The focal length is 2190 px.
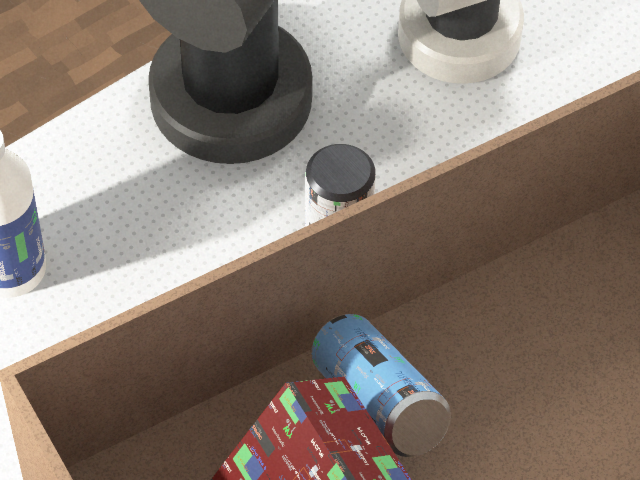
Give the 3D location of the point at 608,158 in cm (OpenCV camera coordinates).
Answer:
(22.9, -6.5, 173.3)

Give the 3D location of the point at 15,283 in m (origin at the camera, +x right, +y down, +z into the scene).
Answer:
(-0.241, 0.034, 1.731)

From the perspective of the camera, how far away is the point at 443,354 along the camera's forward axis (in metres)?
1.720

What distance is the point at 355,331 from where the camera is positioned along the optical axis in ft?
5.328

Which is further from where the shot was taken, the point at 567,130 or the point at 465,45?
the point at 465,45

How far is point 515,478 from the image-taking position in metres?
1.663

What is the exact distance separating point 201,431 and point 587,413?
29.9 centimetres

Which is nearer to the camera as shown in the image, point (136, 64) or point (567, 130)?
point (567, 130)

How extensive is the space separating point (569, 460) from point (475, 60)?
36.6 centimetres

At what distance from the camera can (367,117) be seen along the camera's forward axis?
72.71 inches

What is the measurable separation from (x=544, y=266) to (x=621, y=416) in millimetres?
146

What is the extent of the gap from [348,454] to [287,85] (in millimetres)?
433

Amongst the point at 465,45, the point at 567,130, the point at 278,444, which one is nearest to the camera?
the point at 278,444

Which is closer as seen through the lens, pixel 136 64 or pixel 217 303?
pixel 217 303

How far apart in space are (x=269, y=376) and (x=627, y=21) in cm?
47.1

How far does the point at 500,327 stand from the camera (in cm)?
173.4

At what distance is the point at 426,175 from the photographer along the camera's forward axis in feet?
5.282

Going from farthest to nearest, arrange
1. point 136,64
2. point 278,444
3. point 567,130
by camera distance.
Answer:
point 136,64, point 567,130, point 278,444

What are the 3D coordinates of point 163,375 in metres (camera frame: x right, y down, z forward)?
(-0.117, 0.101, 1.629)

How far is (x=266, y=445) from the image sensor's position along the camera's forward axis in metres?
1.524

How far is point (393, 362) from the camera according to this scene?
1583mm

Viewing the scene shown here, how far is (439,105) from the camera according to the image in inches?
73.01

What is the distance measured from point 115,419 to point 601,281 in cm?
41.0
